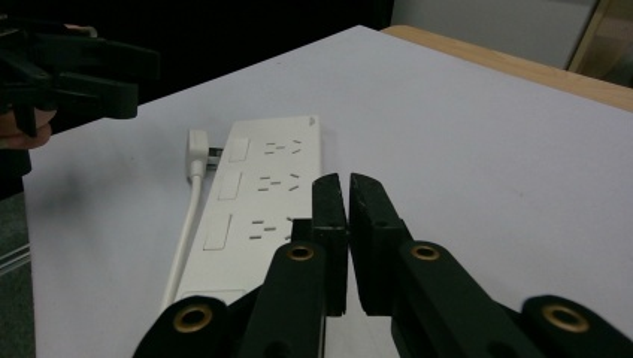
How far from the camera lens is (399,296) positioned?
70 millimetres

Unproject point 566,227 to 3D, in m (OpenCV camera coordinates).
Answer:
(0.174, 0.034, 0.223)

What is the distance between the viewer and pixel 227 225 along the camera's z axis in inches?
8.71

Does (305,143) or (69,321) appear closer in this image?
(69,321)

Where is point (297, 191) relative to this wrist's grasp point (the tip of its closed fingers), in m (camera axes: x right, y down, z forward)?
(-0.022, 0.003, 0.128)

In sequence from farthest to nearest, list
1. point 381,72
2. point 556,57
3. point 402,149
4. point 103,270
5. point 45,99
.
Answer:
point 556,57 → point 381,72 → point 402,149 → point 103,270 → point 45,99

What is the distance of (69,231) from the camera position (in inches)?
10.41

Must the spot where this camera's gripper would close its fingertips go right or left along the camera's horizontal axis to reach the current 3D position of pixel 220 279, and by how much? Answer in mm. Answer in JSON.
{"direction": "left", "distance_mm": 66}

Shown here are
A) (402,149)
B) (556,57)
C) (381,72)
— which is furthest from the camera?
(556,57)

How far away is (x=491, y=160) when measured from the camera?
0.280 metres

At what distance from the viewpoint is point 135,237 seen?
0.832ft

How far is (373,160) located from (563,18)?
1.265 meters

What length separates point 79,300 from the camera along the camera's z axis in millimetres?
217

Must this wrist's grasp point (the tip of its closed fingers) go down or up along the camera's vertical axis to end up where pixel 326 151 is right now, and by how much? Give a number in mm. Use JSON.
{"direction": "up", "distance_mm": 32}

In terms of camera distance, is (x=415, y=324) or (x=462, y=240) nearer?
(x=415, y=324)

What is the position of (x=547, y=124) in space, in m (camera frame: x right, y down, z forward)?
(0.223, -0.052, 0.310)

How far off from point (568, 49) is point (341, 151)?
1.289 m

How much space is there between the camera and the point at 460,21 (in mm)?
1332

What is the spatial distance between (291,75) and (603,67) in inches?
60.95

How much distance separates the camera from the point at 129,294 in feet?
0.715

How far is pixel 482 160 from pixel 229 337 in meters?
0.281

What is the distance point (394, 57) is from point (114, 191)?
378 mm

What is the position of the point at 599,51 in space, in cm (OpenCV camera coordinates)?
(105.9, -47.6, 120.5)

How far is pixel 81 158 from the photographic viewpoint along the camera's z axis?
0.339 m

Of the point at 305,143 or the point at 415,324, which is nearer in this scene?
the point at 415,324

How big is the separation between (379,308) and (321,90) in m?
0.349

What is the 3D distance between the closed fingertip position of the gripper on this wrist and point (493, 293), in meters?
0.142
